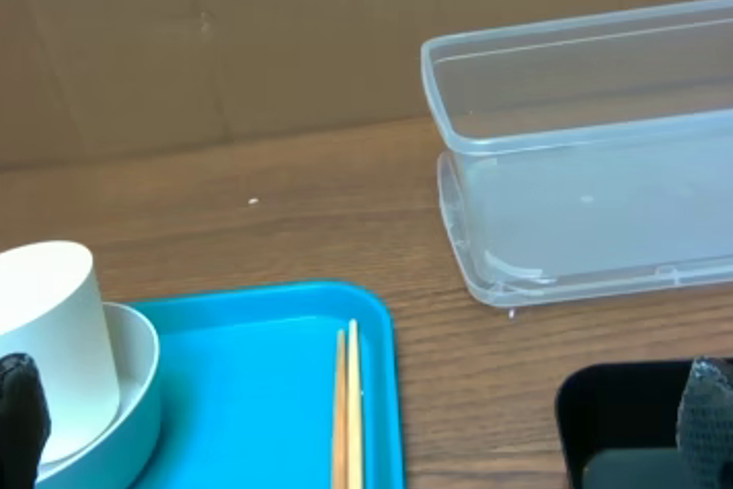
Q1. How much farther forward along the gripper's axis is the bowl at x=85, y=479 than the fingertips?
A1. 11.6 cm

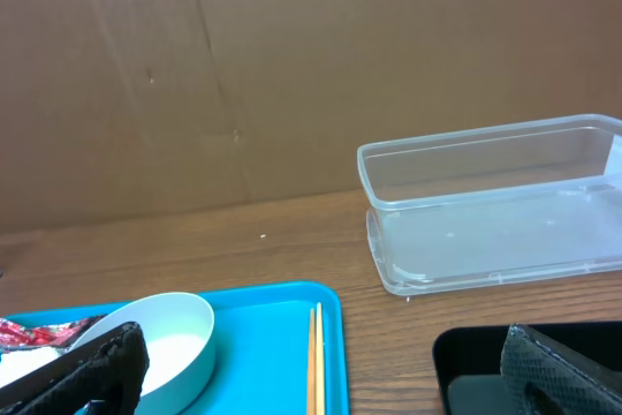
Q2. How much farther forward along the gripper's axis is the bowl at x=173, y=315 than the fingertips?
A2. 20.8 cm

